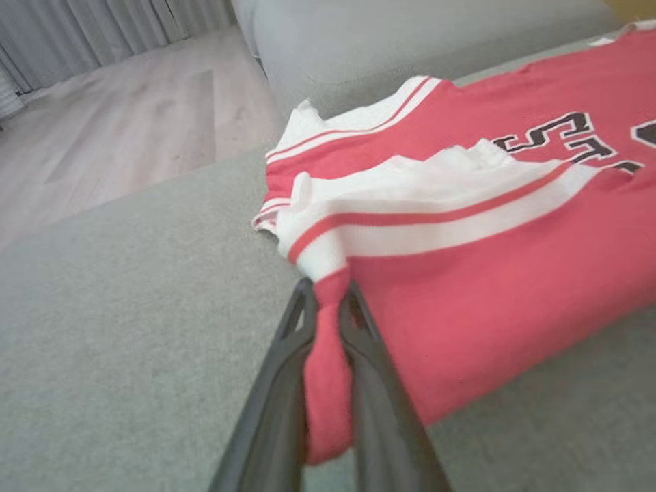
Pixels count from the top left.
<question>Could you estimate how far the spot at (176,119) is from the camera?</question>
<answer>151.9 centimeters.</answer>
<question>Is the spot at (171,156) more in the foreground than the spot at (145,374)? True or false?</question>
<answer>False.</answer>
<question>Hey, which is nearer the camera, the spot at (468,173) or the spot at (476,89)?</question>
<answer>The spot at (468,173).</answer>
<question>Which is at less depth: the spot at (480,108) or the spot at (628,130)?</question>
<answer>The spot at (628,130).</answer>
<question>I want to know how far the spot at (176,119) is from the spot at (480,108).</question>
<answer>157.4 centimeters.</answer>
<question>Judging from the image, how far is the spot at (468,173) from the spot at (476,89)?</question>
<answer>14.0 centimeters.</answer>
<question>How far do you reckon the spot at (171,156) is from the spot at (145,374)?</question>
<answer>126.3 centimeters.</answer>
